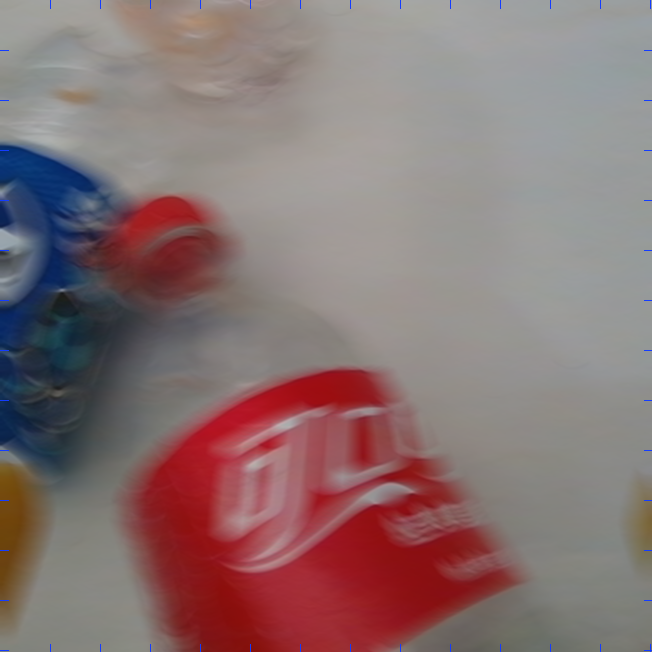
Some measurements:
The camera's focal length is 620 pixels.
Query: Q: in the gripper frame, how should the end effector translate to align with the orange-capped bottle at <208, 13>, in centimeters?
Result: About 4.5 centimeters to the left and 5.9 centimeters up.
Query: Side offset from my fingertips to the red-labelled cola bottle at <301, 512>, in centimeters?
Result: Probably 0.5 centimeters to the left.
